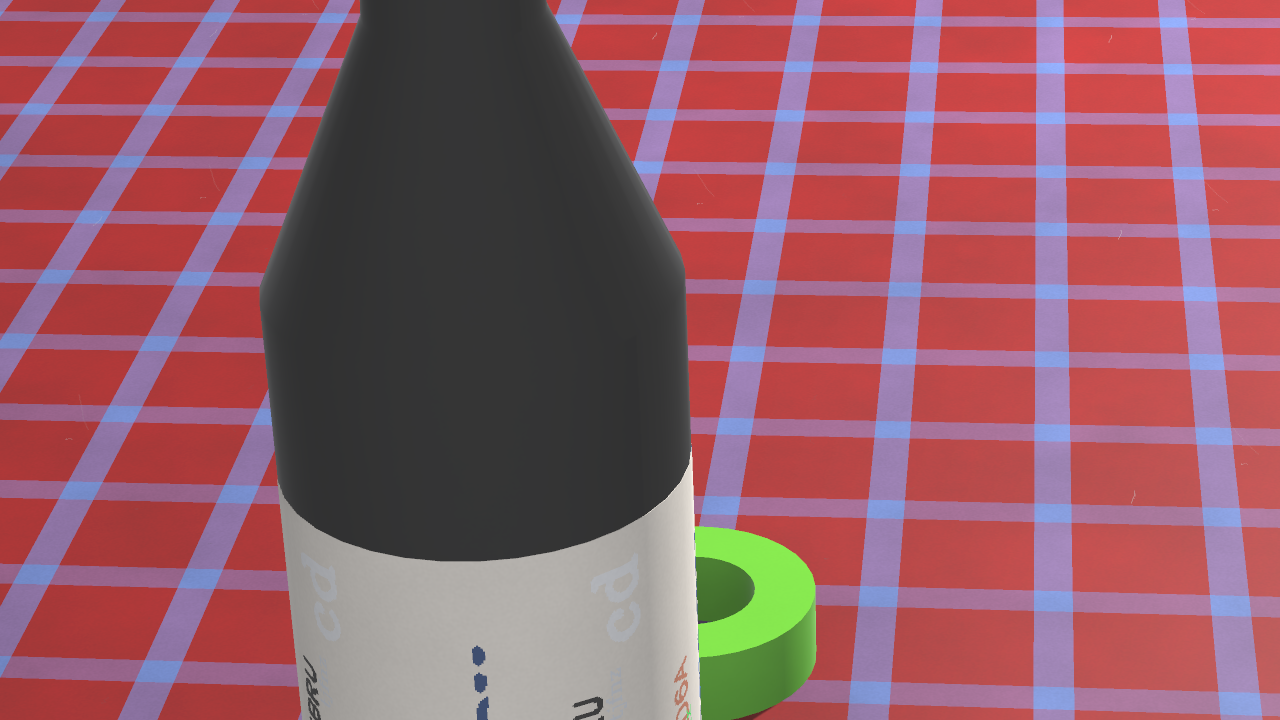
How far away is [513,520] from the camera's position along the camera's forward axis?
0.548 m

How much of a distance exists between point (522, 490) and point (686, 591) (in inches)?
2.06

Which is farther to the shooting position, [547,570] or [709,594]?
[709,594]

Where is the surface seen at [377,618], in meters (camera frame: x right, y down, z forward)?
(-0.046, 0.046, 0.562)

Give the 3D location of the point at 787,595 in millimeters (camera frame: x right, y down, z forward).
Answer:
(36, 58, 786)

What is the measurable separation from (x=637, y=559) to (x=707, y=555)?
0.240 m

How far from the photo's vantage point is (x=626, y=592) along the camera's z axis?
56.6 centimetres

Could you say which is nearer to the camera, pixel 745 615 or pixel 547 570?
pixel 547 570

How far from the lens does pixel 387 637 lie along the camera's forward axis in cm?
56.3

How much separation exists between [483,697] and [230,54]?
64.2 centimetres

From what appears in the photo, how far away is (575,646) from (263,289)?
3.30 inches

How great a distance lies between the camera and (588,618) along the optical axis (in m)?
0.562

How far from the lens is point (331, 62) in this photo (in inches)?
45.67

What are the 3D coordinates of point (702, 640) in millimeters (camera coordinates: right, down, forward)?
(15, 68, 769)

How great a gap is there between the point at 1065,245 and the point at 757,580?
249mm

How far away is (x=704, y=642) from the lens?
0.769 meters

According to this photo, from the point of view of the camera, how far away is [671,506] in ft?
1.873

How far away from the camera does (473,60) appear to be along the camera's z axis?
53.1 centimetres

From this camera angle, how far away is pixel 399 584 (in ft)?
1.825

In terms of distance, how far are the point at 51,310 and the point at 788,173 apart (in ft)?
0.809

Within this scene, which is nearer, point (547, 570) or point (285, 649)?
point (547, 570)
